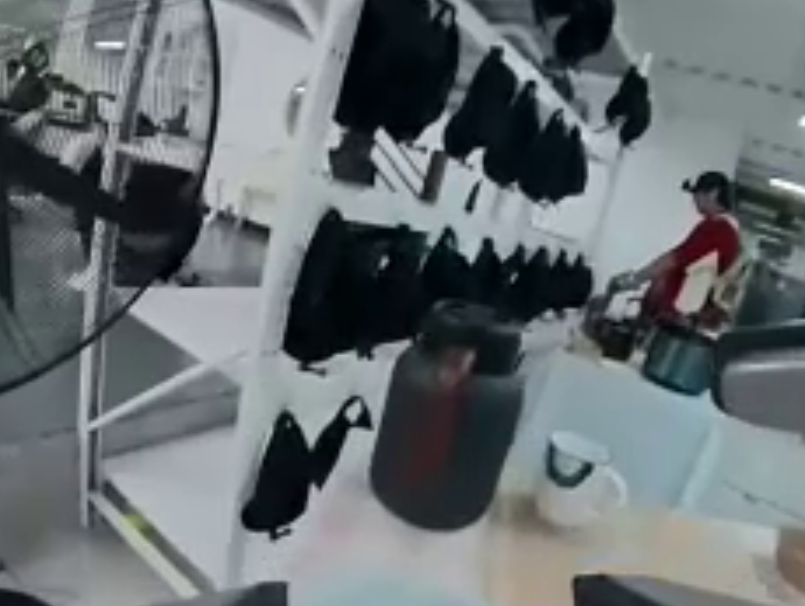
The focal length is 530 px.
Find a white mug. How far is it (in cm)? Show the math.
Position in the image: (582, 492)
Edge pixels: (537, 479), (624, 479)
Apparent size = 624 - 537 = 87 px
Real size ~ 10.0 cm
Distance from the camera = focal length * real size / apparent size = 530 * 10.0 / 87 = 60.9 cm
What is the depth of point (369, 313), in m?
0.922
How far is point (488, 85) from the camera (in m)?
1.077
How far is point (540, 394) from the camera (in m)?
1.904
